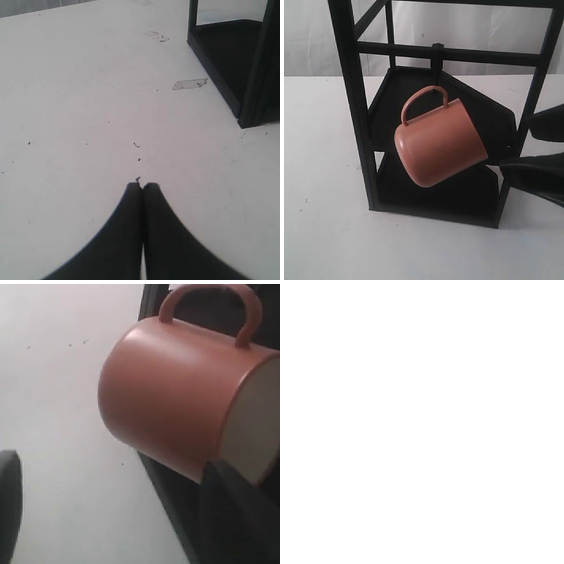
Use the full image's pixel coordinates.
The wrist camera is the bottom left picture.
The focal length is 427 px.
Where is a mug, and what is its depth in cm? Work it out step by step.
Location: (184, 400)
Edges: (160, 462), (257, 298)
Size in the image = √((257 − 160)² + (462 − 298)²) = 191 px
Physical size ≈ 10.1 cm
Depth = focal length × physical size / size in the image = 427 × 10.1 / 191 = 22.6 cm
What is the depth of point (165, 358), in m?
0.233
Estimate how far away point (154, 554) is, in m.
0.400
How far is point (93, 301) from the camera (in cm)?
61.2
